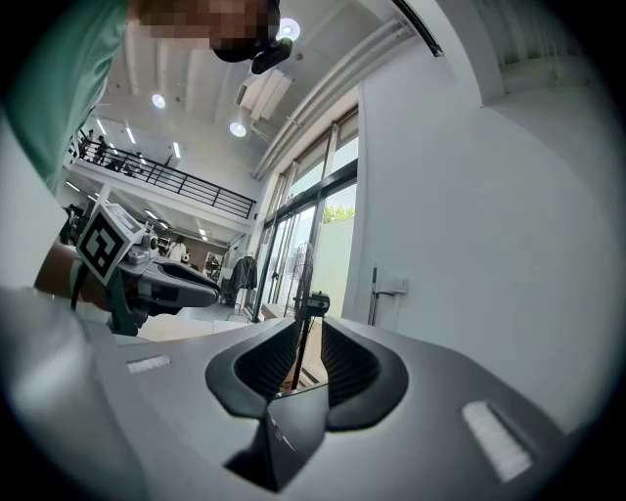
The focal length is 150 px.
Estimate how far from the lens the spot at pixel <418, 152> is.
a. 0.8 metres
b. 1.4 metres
a.
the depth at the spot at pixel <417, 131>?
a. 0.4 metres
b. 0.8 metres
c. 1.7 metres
b.
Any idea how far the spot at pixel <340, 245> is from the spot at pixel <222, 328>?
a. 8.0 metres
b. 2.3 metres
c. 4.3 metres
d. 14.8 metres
b.
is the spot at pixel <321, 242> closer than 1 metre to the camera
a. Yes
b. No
b.
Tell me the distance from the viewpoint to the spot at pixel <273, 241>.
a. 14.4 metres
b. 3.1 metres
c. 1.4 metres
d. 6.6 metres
b.
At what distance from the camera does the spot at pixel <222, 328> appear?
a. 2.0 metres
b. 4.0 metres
a.
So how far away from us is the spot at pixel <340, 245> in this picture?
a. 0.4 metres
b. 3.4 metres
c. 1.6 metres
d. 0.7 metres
c.
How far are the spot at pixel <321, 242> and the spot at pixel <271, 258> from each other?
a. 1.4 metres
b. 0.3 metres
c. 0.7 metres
a.
